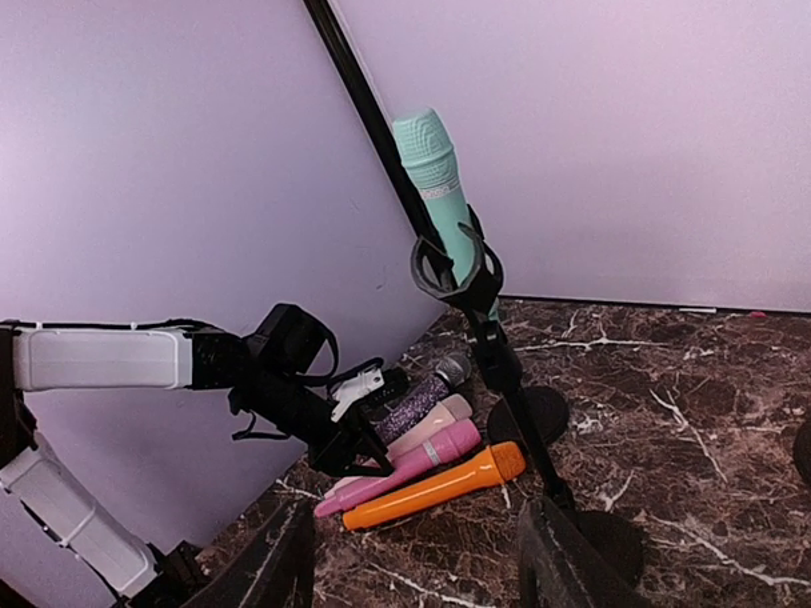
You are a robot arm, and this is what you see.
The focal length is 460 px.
tool-frame planar end effector move to the mint-green microphone: Right 0.3 inches / up 1.5 inches
